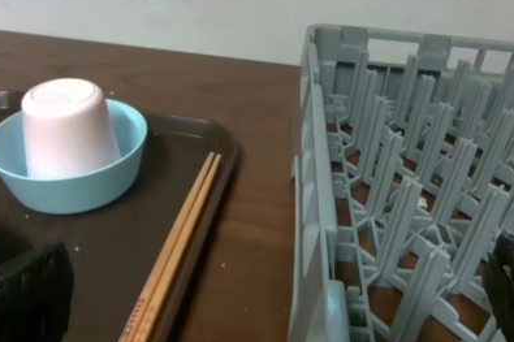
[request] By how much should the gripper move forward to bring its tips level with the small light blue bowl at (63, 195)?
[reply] I'd say 184 millimeters.
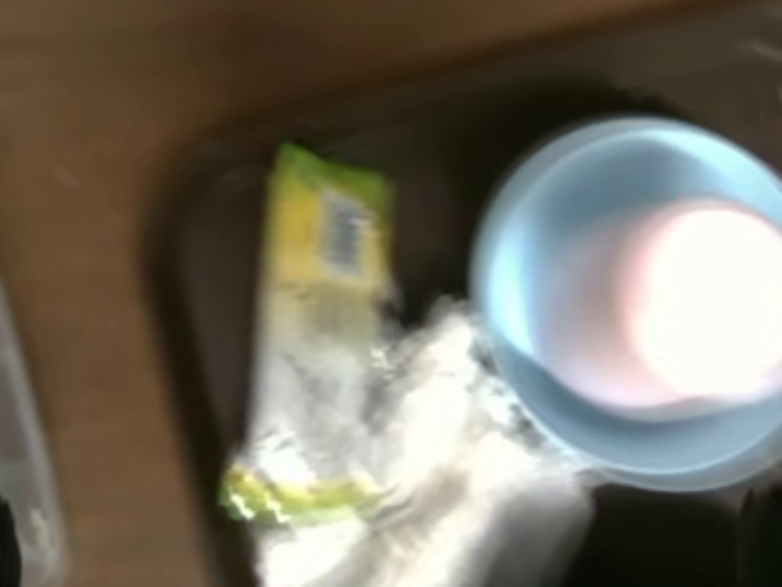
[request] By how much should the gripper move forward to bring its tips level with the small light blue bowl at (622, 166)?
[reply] I'd say 187 millimeters.
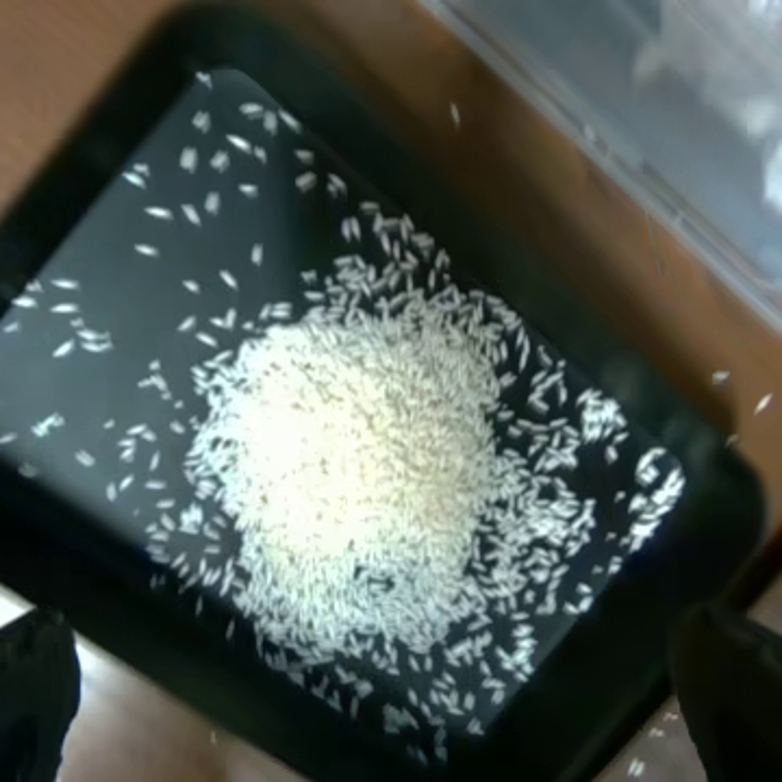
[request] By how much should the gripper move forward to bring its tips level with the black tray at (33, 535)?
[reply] I'd say 133 millimeters.
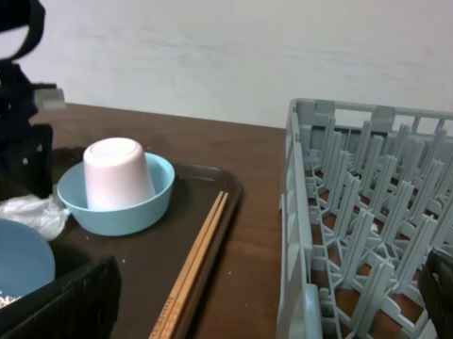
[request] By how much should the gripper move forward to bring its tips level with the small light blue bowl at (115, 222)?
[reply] I'd say 184 millimeters.
